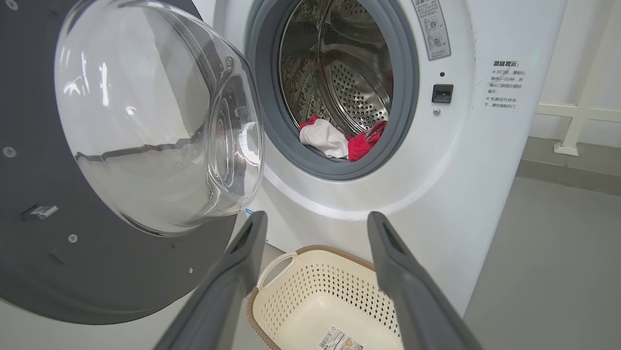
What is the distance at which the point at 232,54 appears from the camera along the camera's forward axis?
36.2 cm

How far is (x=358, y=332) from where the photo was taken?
0.518 meters

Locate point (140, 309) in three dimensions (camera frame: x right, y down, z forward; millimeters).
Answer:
(-187, 148, 259)

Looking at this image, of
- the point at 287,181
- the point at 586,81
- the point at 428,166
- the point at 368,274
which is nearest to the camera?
the point at 428,166

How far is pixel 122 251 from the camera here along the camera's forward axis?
0.787ft

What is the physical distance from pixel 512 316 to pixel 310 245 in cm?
46.4

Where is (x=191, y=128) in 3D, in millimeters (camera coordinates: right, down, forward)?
(-137, -53, 294)

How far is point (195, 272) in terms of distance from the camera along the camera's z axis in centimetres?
33.6

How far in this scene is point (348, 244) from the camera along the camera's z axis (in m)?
0.525

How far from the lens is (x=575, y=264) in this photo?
1.973 feet

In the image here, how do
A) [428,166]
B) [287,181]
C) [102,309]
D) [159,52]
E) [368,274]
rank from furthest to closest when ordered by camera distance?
[287,181], [368,274], [428,166], [159,52], [102,309]

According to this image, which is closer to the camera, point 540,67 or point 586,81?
point 540,67

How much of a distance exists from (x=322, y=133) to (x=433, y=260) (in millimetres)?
330

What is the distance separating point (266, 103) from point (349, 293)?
462 mm

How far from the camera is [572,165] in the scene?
2.899 ft

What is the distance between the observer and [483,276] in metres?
0.602

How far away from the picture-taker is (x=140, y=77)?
0.256m

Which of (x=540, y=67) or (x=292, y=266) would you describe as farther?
(x=292, y=266)

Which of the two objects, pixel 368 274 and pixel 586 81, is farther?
pixel 586 81

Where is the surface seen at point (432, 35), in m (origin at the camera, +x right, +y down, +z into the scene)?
(0.140, -0.161, 0.304)

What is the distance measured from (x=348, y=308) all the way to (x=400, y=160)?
37.9 cm

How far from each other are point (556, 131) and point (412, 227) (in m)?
1.082

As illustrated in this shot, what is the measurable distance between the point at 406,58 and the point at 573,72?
105.6cm
